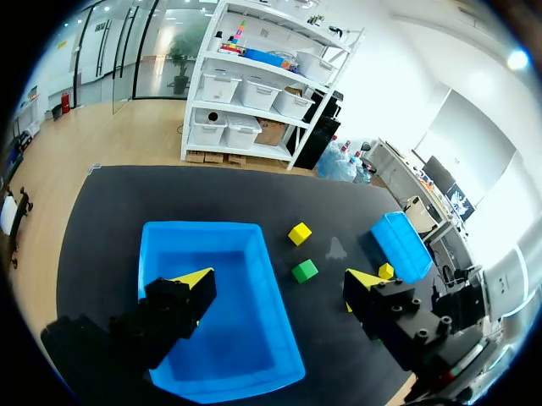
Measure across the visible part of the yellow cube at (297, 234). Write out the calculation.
Real size: about 4.3 cm
Edges: (291, 241), (306, 226)
Apparent size = sqrt((306 - 291)^2 + (241 - 226)^2) = 21 px
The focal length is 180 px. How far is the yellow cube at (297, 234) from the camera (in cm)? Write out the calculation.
Distance = focal length * real size / apparent size = 180 * 4.3 / 21 = 36.9 cm
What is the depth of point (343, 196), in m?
0.566
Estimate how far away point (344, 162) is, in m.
1.752
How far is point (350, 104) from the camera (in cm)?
204.9
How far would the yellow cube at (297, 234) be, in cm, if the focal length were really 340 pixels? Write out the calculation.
Distance = focal length * real size / apparent size = 340 * 4.3 / 21 = 69.6 cm
